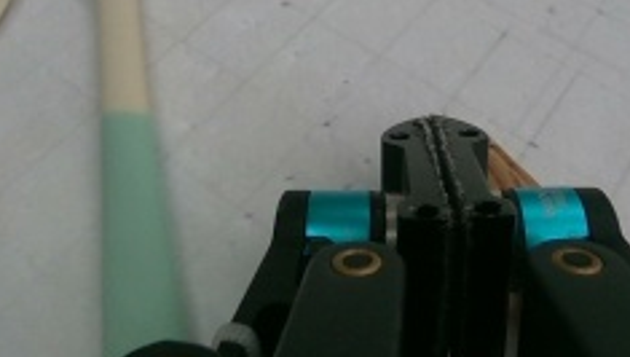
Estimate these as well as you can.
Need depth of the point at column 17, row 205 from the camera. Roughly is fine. From where the picture was taken, the point at column 17, row 205 is about 118 mm away.
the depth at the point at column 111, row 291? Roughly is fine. The point at column 111, row 291 lies at roughly 103 mm from the camera.
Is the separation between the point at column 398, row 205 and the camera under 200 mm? Yes
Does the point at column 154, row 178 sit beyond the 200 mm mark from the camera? No
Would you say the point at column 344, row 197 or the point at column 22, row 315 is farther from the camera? Comparing how far the point at column 344, row 197 and the point at column 22, row 315 are from the camera, the farther is the point at column 22, row 315.
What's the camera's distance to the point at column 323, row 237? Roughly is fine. The point at column 323, row 237 has a depth from the camera of 82 mm.
